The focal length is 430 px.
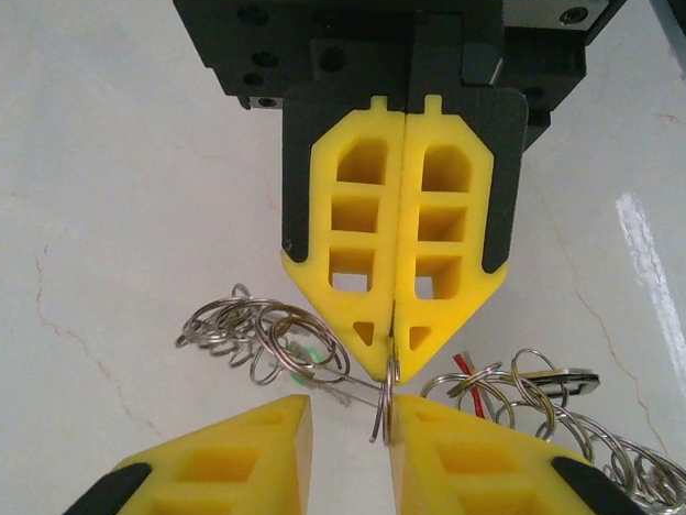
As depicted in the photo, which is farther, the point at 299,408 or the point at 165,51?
the point at 165,51

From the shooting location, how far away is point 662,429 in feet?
0.643

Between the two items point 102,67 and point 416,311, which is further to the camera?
point 102,67

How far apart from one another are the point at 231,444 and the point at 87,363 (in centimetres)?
29.1

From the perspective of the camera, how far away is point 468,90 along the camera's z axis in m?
0.090

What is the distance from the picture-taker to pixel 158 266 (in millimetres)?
319

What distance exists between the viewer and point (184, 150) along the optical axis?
0.354 metres

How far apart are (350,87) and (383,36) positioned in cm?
1.5

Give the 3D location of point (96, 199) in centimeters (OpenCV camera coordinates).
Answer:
(-21.1, -4.9, 36.6)

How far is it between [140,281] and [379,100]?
0.923 feet

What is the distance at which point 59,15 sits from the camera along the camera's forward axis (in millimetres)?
499

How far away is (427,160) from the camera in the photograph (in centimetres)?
9.6

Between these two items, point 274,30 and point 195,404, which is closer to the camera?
point 274,30

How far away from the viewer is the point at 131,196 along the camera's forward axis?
354mm

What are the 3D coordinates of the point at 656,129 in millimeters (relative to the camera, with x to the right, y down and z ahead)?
(179, -73, 244)

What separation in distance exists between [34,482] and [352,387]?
0.747ft

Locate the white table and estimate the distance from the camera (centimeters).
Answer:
(123, 211), 35.1 centimeters

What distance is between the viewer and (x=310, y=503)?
0.753ft
